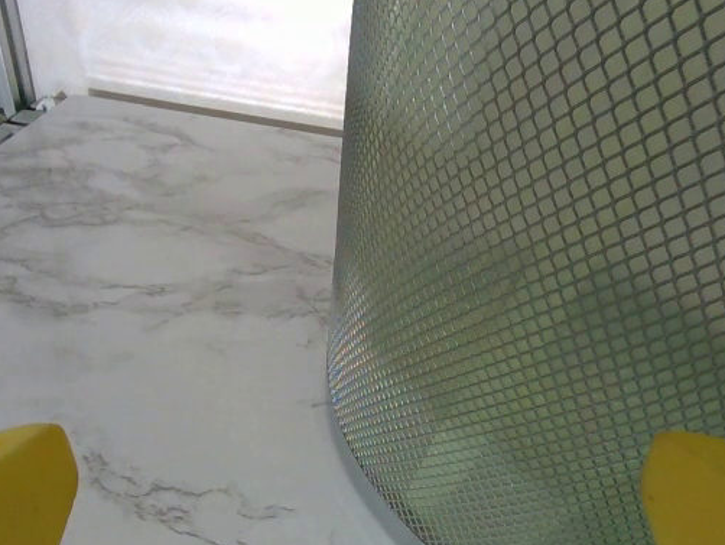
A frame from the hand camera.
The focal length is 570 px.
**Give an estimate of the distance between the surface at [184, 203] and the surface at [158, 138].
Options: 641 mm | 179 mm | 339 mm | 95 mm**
95 mm

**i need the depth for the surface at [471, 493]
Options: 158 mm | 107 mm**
158 mm

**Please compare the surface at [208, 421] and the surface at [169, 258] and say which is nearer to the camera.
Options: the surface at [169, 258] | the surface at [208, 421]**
the surface at [208, 421]

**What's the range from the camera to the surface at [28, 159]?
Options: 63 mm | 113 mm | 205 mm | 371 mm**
371 mm

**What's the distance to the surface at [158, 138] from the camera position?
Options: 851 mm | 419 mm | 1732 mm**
419 mm

